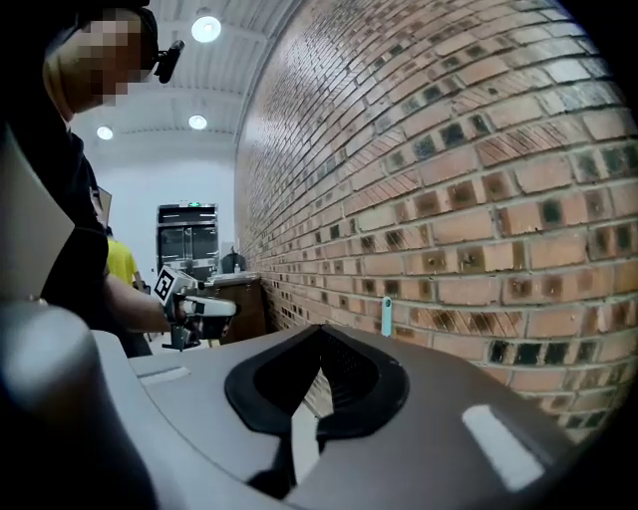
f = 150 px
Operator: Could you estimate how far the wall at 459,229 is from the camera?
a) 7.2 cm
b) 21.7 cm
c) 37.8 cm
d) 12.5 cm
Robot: b) 21.7 cm
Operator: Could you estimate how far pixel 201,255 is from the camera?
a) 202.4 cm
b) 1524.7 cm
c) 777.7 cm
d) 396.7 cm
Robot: d) 396.7 cm
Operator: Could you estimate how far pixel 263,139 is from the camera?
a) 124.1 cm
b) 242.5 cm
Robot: a) 124.1 cm
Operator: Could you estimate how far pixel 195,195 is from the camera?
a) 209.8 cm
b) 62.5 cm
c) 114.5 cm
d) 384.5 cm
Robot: d) 384.5 cm
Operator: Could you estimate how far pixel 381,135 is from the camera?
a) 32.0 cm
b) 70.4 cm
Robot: a) 32.0 cm
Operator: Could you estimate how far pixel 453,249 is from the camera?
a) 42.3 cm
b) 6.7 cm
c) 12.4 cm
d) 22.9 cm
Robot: d) 22.9 cm
